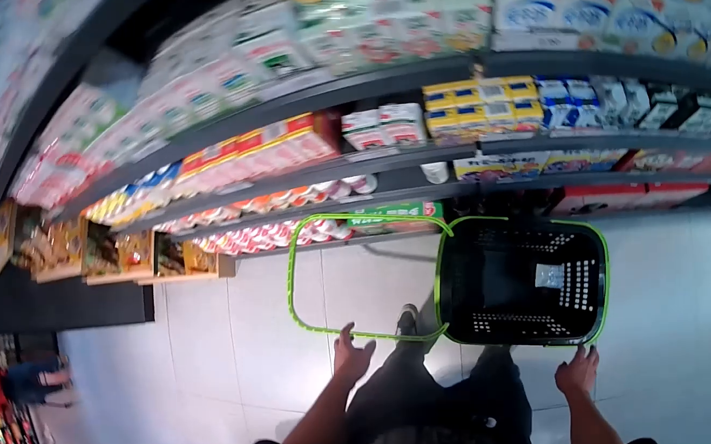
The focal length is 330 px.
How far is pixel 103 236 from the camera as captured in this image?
3.466ft

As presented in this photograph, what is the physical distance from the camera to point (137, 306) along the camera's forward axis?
169.0 cm

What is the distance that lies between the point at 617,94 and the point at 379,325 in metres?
1.184

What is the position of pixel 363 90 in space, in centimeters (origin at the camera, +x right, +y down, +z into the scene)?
(0.7, -18.6, 44.2)

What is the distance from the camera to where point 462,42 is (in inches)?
12.67

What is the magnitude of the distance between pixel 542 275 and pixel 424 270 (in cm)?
48.3

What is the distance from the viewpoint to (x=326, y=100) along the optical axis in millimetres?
462

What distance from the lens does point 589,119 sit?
477 millimetres

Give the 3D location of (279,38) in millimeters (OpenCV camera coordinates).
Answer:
(-88, -201, 317)

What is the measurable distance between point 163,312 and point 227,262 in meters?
0.653

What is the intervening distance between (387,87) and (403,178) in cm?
53.7

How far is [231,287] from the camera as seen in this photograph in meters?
1.627

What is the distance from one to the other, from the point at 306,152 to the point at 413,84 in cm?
27.8

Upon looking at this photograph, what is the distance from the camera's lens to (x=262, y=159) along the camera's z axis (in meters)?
0.656

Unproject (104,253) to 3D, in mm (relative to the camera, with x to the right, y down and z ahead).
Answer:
(-1049, 86, 1084)

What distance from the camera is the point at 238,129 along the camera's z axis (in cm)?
51.3

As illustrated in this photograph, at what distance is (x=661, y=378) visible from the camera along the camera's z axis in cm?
83.6

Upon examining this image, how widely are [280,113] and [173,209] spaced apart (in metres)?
0.590
